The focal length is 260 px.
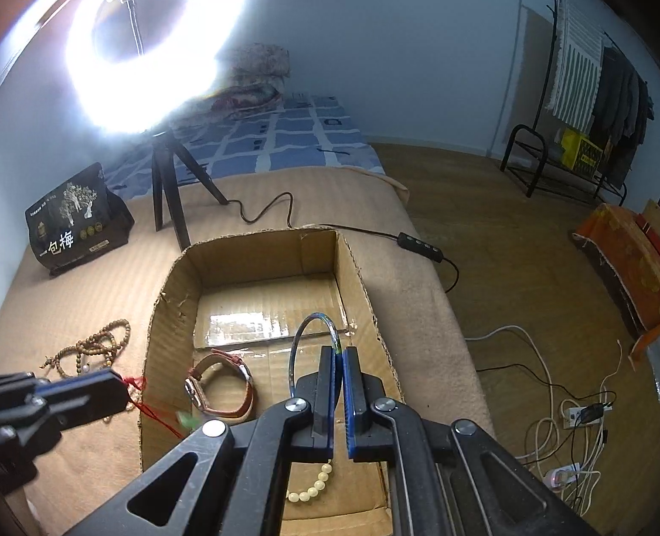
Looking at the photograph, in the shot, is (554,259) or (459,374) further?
(554,259)

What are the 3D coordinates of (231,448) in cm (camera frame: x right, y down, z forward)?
(-2.9, 5.3, 6.0)

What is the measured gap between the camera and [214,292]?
10.69 inches

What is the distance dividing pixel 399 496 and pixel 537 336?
82.5 cm

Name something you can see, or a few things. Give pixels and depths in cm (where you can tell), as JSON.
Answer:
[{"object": "cream bead bracelet", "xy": [315, 486]}, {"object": "inline switch", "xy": [417, 246], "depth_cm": 33.9}, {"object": "cardboard box", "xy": [162, 304], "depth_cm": 19.7}, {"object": "black printed bag", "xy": [77, 227]}, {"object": "red cord", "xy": [148, 411]}, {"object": "thin ring bangle", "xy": [315, 333]}]

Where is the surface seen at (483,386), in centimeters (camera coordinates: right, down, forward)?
(37.0, 27.9, 50.1)

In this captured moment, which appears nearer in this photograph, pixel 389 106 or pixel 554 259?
pixel 554 259

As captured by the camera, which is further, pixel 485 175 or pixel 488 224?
pixel 485 175

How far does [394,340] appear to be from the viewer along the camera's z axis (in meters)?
0.249

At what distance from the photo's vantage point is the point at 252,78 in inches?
30.41

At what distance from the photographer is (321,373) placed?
0.097 m

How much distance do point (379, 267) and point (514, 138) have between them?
1.635 metres

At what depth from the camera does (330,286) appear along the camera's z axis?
27.7cm

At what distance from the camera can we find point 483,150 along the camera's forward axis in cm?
154.2

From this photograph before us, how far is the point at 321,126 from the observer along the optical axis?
2.538ft

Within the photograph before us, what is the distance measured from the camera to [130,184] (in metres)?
0.539

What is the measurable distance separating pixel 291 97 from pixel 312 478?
4.873 feet

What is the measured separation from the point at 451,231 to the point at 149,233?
3.088 ft
